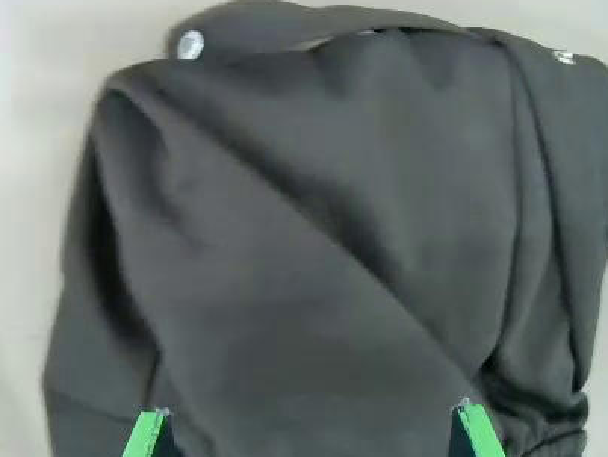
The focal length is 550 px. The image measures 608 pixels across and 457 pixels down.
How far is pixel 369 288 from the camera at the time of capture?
0.165 m

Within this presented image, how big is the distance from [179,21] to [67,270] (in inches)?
4.69

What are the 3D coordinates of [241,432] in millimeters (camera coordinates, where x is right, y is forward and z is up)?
(-21, 177, -69)

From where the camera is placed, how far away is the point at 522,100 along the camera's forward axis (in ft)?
0.579

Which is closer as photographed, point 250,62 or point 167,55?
point 250,62

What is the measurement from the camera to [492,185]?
6.87 inches

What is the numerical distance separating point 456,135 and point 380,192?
0.032 metres

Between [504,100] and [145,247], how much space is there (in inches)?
5.08

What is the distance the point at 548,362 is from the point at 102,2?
0.815 ft

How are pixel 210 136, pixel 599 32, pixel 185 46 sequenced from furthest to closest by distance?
pixel 599 32 > pixel 185 46 > pixel 210 136

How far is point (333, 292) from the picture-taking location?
0.165 meters

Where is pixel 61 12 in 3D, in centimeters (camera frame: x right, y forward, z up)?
(-11.0, 22.0, 9.9)

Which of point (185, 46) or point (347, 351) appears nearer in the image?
point (347, 351)

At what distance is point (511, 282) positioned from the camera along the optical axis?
0.619ft

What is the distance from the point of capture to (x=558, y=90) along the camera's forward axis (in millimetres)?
182

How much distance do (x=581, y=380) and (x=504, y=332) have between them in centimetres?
6.1

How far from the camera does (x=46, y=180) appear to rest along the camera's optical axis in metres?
0.233

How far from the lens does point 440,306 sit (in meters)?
0.179

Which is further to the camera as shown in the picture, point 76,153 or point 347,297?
point 76,153

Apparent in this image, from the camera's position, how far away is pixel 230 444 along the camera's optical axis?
17.9 centimetres

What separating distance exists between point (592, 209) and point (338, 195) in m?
0.101

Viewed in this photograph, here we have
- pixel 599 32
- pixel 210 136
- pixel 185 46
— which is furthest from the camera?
pixel 599 32

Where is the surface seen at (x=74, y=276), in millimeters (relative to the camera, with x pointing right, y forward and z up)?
(-95, 213, -19)
